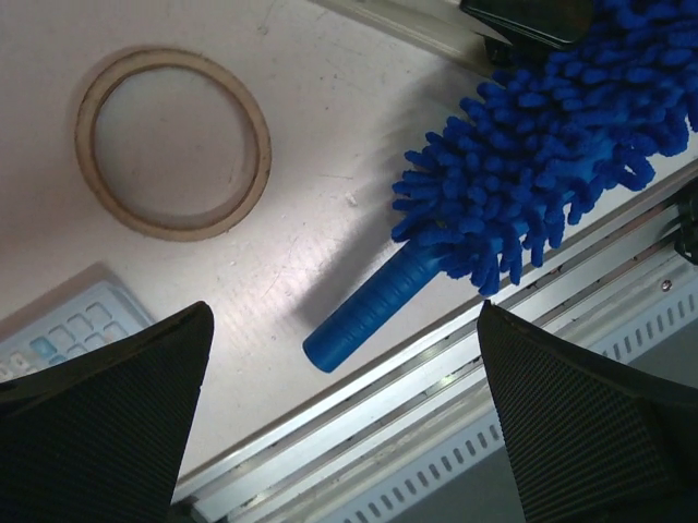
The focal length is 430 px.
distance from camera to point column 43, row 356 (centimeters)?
Around 21.6cm.
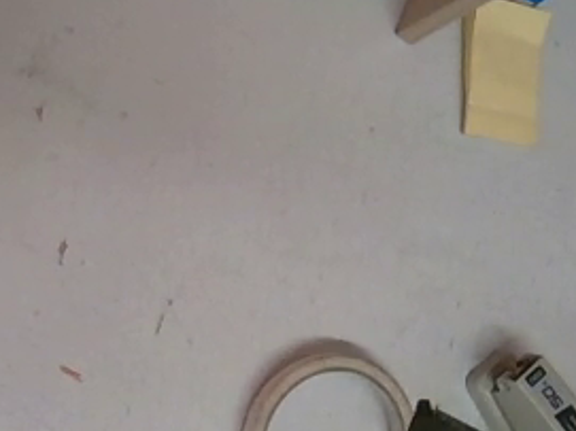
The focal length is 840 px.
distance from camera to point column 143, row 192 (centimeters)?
Around 38.8cm.
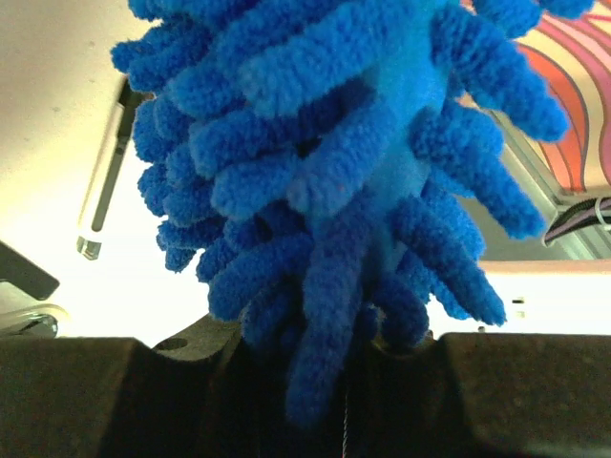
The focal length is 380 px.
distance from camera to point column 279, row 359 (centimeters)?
Around 8.4cm.
